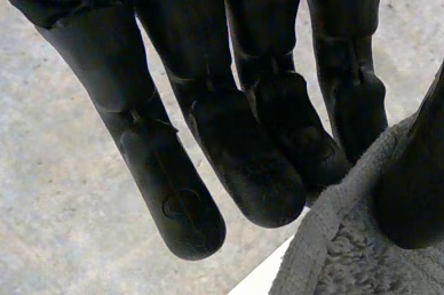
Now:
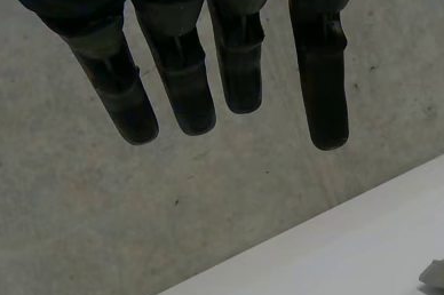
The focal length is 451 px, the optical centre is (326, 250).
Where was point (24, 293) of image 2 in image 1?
out of view
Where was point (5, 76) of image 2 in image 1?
[65, 96]
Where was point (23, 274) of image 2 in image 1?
[134, 280]
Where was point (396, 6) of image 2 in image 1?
out of view
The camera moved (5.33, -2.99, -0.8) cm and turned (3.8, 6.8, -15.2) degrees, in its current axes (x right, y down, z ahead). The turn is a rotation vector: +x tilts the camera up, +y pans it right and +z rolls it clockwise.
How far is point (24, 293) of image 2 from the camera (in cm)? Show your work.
Same point in image 1: out of view, so can't triangulate
Depth ≈ 53.3 cm
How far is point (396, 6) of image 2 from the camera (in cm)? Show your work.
Same point in image 1: out of view, so can't triangulate
Depth ≈ 67.3 cm
